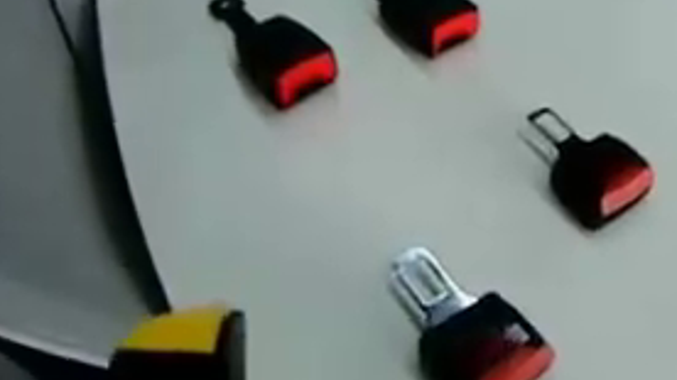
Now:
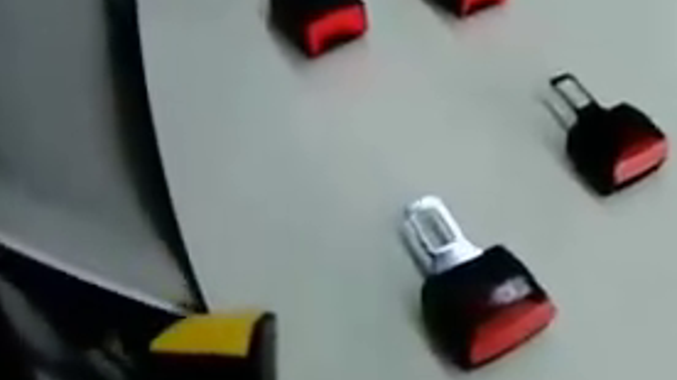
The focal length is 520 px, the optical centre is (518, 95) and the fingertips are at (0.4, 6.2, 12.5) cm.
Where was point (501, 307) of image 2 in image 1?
[500, 356]
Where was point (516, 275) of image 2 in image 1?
[512, 323]
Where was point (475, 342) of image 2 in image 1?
out of view
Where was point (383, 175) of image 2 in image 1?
[368, 226]
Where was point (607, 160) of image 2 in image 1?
[592, 193]
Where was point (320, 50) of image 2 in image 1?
[291, 100]
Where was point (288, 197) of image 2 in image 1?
[272, 255]
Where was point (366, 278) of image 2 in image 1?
[361, 334]
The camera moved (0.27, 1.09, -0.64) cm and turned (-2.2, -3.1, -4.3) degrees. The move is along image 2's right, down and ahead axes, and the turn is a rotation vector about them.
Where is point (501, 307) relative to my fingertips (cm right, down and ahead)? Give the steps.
In image 1: (500, 356)
Lens distortion: too large to triangulate
Estimated depth ≈ 21.8 cm
Right of the camera ≈ -0.7 cm
Down from the camera ≈ 9.5 cm
Offset = (right, down, depth) - fingertips = (-0.7, 9.5, 21.8) - (0.4, 6.2, 12.5) = (-1.1, 3.3, 9.3) cm
Would closing now pinch that exact spot? no
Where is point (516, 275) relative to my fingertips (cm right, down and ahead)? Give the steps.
In image 1: (512, 323)
Lens distortion: too large to triangulate
Estimated depth ≈ 23.0 cm
Right of the camera ≈ -0.1 cm
Down from the camera ≈ 8.3 cm
Offset = (right, down, depth) - fingertips = (-0.1, 8.3, 23.0) - (0.4, 6.2, 12.5) = (-0.5, 2.1, 10.5) cm
Would closing now pinch that exact spot? no
